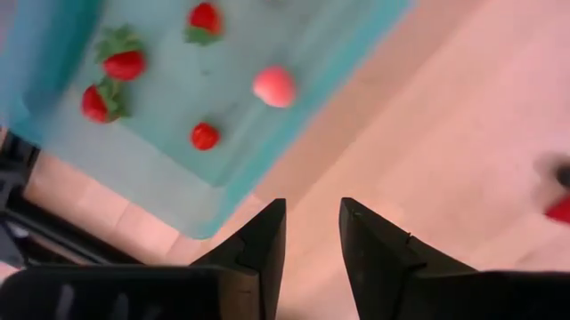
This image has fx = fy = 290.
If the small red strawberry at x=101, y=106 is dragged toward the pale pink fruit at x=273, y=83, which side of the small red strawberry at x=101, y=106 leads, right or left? Right
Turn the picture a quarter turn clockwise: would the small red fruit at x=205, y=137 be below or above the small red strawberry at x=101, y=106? Below
